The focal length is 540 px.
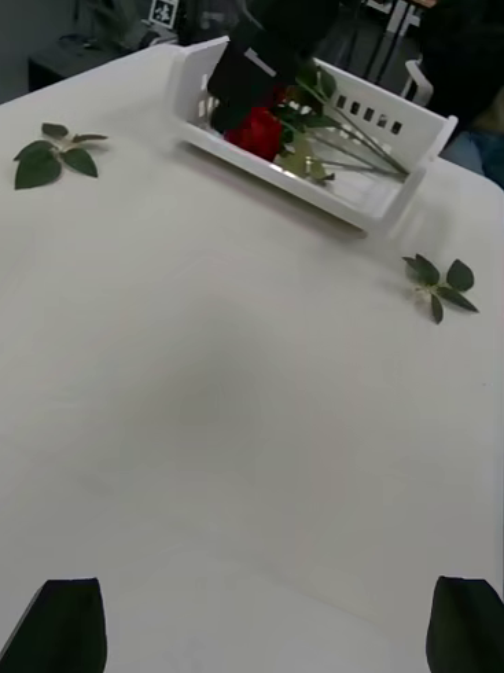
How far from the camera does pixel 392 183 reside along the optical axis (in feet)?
2.778

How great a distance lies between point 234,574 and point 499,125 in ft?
4.575

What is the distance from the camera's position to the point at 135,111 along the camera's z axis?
0.816m

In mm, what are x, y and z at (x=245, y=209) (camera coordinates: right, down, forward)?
(-9, -166, 703)

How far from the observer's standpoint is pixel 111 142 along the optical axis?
0.737 metres

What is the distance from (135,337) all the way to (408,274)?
1.236ft

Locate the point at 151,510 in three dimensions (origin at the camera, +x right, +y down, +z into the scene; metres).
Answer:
(-0.071, 0.124, 0.388)

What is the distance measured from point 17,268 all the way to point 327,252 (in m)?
0.361

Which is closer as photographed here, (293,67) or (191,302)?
(293,67)

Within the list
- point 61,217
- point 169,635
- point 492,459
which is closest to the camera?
point 169,635

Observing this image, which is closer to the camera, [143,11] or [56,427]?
[56,427]

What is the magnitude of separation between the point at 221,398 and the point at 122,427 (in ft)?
0.292

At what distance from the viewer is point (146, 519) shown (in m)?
0.382

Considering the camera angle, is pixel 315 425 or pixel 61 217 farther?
pixel 61 217

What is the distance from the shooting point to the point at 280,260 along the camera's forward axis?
25.23 inches

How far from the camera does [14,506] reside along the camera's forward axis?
1.202ft

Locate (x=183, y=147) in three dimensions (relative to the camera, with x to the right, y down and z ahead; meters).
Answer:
(-0.099, -0.273, 0.776)

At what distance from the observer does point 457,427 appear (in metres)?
0.524

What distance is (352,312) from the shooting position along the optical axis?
608 mm

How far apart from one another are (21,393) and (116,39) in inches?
86.73

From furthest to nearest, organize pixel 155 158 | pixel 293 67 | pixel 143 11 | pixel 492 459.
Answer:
1. pixel 143 11
2. pixel 155 158
3. pixel 492 459
4. pixel 293 67

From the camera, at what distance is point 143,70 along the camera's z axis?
931 millimetres

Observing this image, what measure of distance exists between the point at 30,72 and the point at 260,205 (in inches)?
78.26
